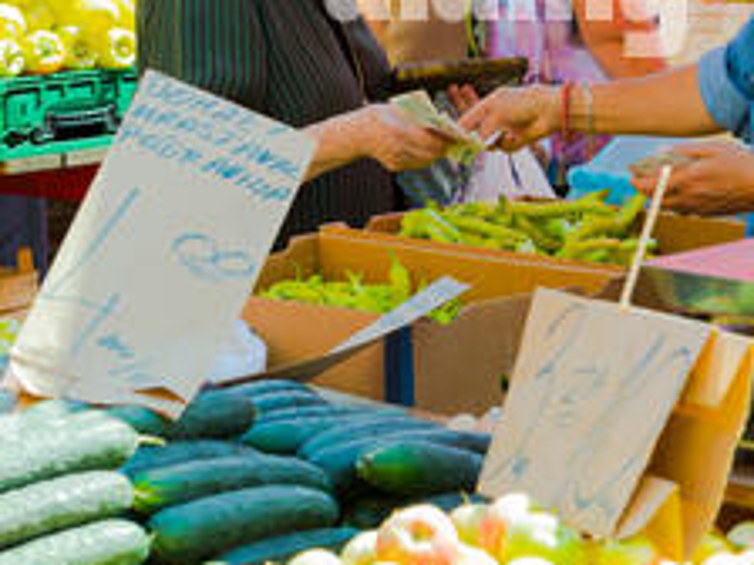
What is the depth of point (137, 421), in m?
2.656
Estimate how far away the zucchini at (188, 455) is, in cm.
259.6
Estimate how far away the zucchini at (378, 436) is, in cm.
266.8
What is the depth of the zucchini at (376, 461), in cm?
259.2
